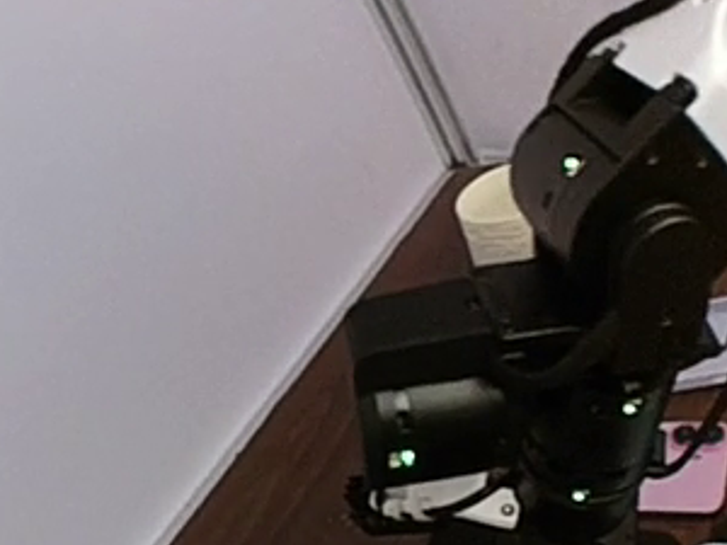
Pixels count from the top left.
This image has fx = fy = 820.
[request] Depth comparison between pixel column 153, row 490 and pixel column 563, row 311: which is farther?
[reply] Ranking pixel column 153, row 490 and pixel column 563, row 311 by depth, the farther comes out as pixel column 153, row 490.
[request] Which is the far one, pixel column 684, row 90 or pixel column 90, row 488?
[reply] Of the pair pixel column 684, row 90 and pixel column 90, row 488, the one farther out is pixel column 90, row 488.
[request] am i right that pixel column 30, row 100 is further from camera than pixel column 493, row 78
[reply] No.
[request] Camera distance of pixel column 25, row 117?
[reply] The camera's distance to pixel column 25, row 117 comes out to 0.570m.
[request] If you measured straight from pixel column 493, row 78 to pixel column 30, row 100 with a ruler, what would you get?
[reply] Pixel column 493, row 78 and pixel column 30, row 100 are 0.520m apart.
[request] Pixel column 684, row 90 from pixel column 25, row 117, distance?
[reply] The 3D distance between pixel column 684, row 90 and pixel column 25, row 117 comes to 0.488m.
